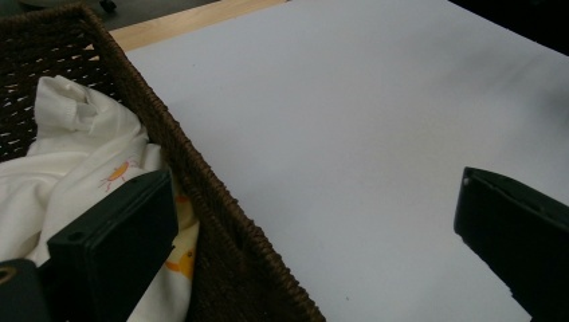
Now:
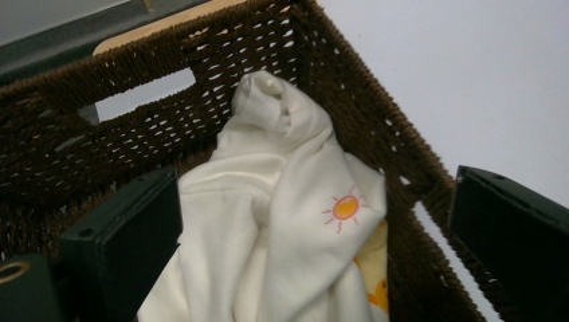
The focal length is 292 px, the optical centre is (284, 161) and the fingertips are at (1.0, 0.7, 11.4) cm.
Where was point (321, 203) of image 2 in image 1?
[101, 174]
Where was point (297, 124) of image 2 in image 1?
[99, 122]
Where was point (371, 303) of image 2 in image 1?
[170, 270]
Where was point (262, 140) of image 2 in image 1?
[72, 142]
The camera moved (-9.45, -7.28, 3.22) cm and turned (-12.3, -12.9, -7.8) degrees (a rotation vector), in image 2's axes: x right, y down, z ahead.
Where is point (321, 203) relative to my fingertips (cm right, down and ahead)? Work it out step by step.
Same point in image 1: (101, 174)
Lens distortion: small
Without the rotation = (101, 174) rotated by (12.3, 12.9, 7.8) degrees = (184, 94)
Parallax in x = 184 - 321 = -137 px
Pixels from centre = 184 - 284 = -100 px
Depth = (focal length * move right - pixels from centre * move ahead) / parallax = (292 * (-9.45) - (-100) * 3.22) / (-137) = (-2759.4 - (-322)) / (-137) = -2437.4 / (-137) = 17.8 cm
Right of the camera = (x - centre x) * depth / focal length = (321 - 284) * 17.8 / 292 = 2.3 cm
Down from the camera = (y - centre y) * depth / focal length = (203 - 161) * 17.8 / 292 = 2.6 cm
Offset = (right, down, depth) - fingertips = (2.3, 2.6, 17.8) - (1.0, 0.7, 11.4) = (1.3, 1.9, 6.4) cm
If I closed now, would that point be between the fingertips? no
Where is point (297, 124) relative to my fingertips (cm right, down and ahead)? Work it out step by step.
Same point in image 1: (99, 122)
Lens distortion: small
Without the rotation = (99, 122) rotated by (12.3, 12.9, 7.8) degrees = (184, 43)
Parallax in x = 184 - 297 = -113 px
Pixels from centre = 184 - 284 = -100 px
Depth = (focal length * move right - pixels from centre * move ahead) / parallax = (292 * (-9.45) - (-100) * 3.22) / (-113) = (-2759.4 - (-322)) / (-113) = -2437.4 / (-113) = 21.6 cm
Right of the camera = (x - centre x) * depth / focal length = (297 - 284) * 21.6 / 292 = 1.0 cm
Down from the camera = (y - centre y) * depth / focal length = (124 - 161) * 21.6 / 292 = -2.7 cm
Offset = (right, down, depth) - fingertips = (1.0, -2.7, 21.6) - (1.0, 0.7, 11.4) = (0.0, -3.4, 10.2) cm
If I closed now, would that point be between the fingertips? no
